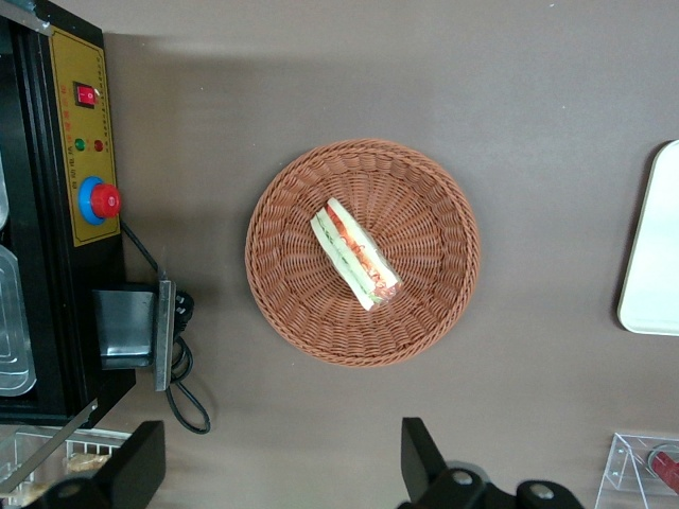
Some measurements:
What's the z-distance of the surface at 506,168 from the camera? Use mm. -> About 538 millimeters from the camera.
How far does the camera sit from the surface at 442,278? Use mm. -> It's about 549 millimeters away.
If I'm looking through this camera, how far away is the surface at 540,228? Use mm. -> I'd estimate 556 millimeters.
